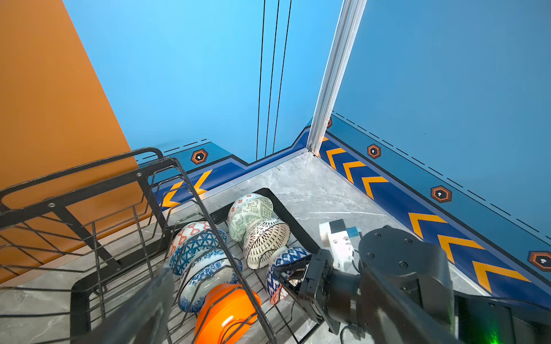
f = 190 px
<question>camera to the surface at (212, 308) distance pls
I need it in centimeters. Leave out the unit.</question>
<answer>28.7</answer>
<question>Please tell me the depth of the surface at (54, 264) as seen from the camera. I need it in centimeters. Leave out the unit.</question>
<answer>41.5</answer>
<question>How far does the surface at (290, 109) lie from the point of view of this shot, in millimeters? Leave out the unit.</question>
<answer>631</answer>
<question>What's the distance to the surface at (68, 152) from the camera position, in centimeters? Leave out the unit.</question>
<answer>34.3</answer>
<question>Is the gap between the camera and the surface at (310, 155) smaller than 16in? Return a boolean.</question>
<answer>false</answer>
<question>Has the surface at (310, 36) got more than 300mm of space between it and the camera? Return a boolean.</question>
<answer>true</answer>
